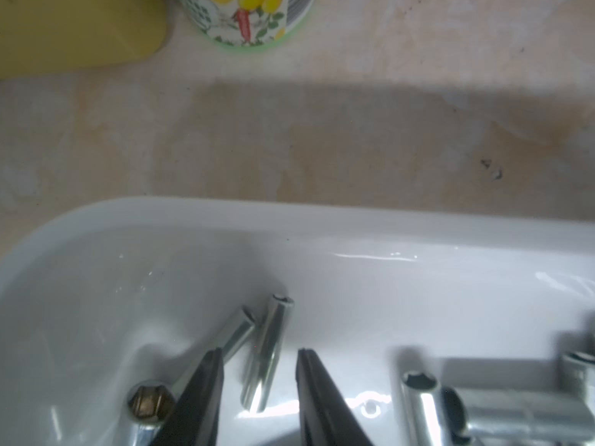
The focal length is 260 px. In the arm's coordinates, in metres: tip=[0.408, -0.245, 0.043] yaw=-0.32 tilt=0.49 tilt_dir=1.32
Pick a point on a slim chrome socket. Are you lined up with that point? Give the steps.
Slim chrome socket: at (275, 324)
Going straight down, the gripper lands at: (267, 341)
Offset right in the picture ≈ 0.004 m
Offset up in the picture ≈ 0.007 m
Picture right, in the arm's axes = (cos(yaw), sin(yaw)) = (cos(-0.32), sin(-0.32)) = (0.949, -0.315)
Picture up, in the arm's axes = (-sin(yaw), cos(yaw)) = (0.315, 0.949)
Move = offset right · picture right + offset up · picture up = 0.004 · (0.949, -0.315) + 0.007 · (0.315, 0.949) = (0.006, 0.005) m
New position = tip + move = (0.408, -0.245) + (0.006, 0.005) = (0.414, -0.240) m
Length of the move = √(0.006² + 0.005²) = 0.008 m
Lined up (within 0.02 m)? 0.008 < 0.02, so yes
